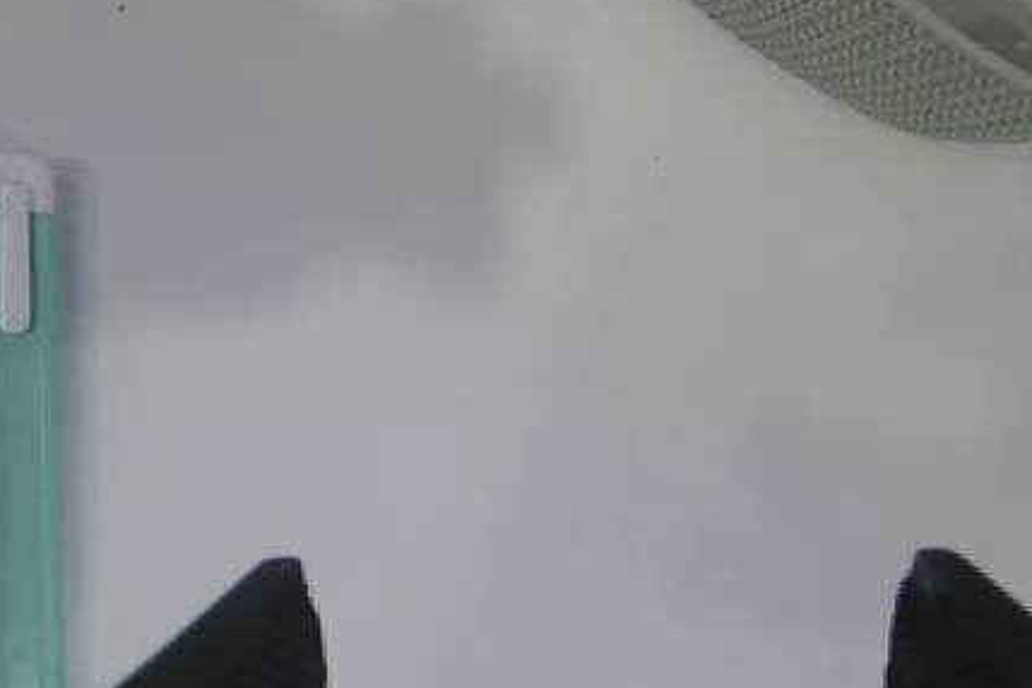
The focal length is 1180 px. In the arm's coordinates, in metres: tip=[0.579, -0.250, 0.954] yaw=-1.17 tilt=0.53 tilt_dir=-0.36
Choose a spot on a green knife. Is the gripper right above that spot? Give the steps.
Green knife: at (20, 463)
Spot straight below the gripper: (321, 420)
Gap right in the picture ≈ -0.062 m
Gap up in the picture ≈ -0.004 m
Picture right, in the arm's axes = (cos(yaw), sin(yaw)) = (cos(-1.17), sin(-1.17)) = (0.390, -0.921)
Picture up, in the arm's axes = (-sin(yaw), cos(yaw)) = (0.921, 0.390)
Move = gap right × picture right + gap up × picture up = -0.062 × (0.390, -0.921) + (-0.004) × (0.921, 0.390) = (-0.028, 0.056) m
Goal = tip + move = (0.579, -0.250) + (-0.028, 0.056) = (0.551, -0.194) m
Distance to move = √((-0.028)² + 0.056²) = 0.063 m
Lined up (within 0.02 m)? 0.063 ≥ 0.02, so no
